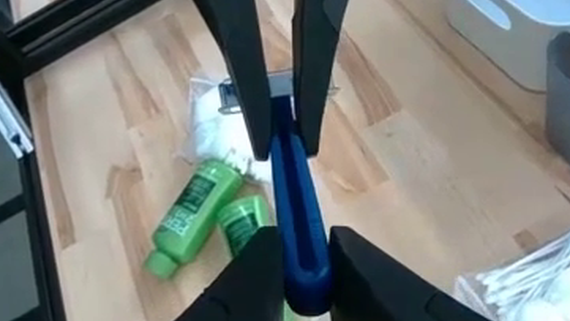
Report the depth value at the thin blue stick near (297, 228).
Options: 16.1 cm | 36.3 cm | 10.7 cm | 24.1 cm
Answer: 10.7 cm
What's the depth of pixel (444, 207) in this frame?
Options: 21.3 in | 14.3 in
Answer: 14.3 in
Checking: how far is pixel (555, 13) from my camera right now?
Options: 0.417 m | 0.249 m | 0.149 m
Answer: 0.417 m
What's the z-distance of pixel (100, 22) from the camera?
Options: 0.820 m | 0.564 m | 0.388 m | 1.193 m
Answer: 0.564 m
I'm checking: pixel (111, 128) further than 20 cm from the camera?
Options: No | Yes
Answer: Yes
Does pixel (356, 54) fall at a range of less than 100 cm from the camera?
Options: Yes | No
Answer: Yes
